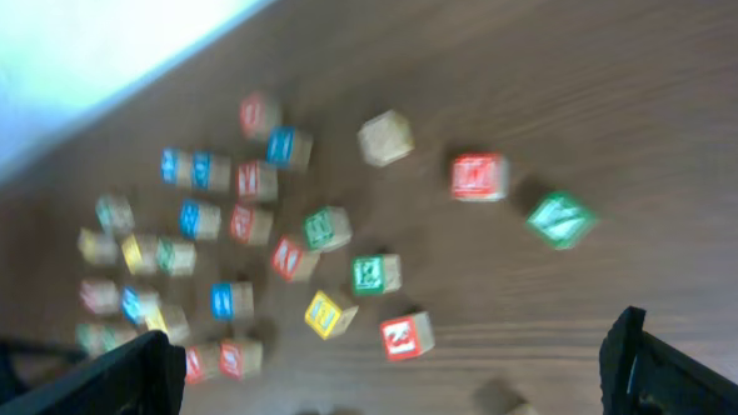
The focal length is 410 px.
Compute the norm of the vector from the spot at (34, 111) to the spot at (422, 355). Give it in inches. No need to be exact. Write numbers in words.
Twenty-seven inches
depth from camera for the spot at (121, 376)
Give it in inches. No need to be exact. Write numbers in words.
Three inches
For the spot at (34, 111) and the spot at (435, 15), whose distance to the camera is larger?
The spot at (34, 111)
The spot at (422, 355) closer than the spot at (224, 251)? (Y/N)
Y
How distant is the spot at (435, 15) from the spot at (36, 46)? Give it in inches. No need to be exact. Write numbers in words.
Nineteen inches
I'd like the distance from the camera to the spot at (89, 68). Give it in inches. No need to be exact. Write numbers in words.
Twenty-one inches
